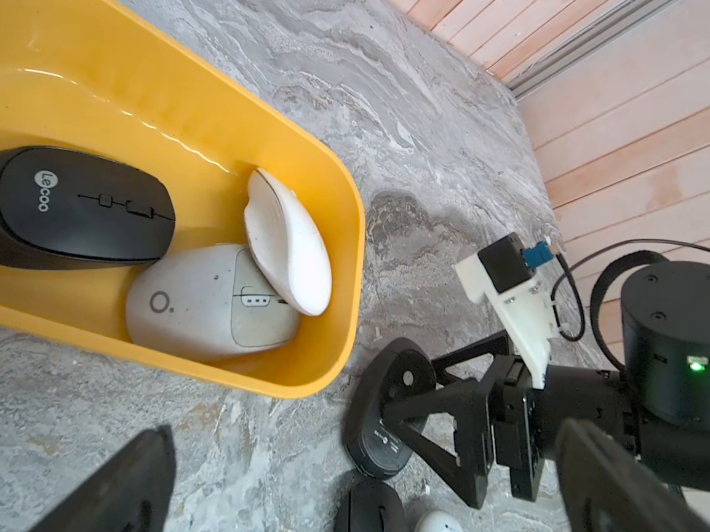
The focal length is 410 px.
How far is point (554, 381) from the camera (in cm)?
26.7
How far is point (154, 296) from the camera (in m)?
0.226
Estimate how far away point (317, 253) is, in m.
0.265
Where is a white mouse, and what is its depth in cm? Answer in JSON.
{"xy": [205, 310], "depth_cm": 22.9}
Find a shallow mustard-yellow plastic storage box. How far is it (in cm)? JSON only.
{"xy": [16, 62], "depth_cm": 23.7}
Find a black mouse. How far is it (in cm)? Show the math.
Location: (45, 205)
Edges: (62, 148), (62, 268)
Apparent size = 268 - 148 = 120 px
Real size ≈ 5.8 cm
Distance from the camera = focal length × real size / apparent size = 410 × 5.8 / 120 = 19.8 cm
